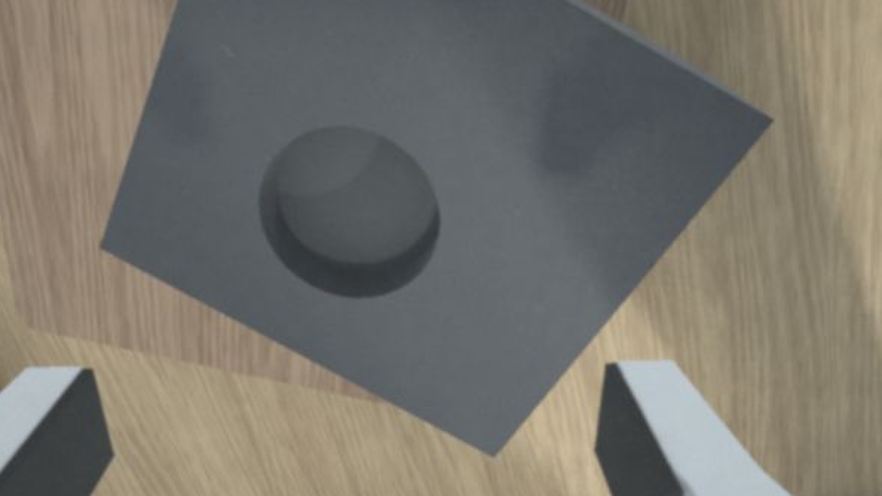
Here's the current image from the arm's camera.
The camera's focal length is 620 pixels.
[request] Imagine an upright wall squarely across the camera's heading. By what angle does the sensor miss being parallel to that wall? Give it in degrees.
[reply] 63
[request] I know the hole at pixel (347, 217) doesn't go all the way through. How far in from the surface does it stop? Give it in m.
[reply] 0.016
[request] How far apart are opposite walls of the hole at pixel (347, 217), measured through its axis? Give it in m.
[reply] 0.054
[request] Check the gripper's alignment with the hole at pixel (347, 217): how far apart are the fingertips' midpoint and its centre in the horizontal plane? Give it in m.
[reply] 0.023
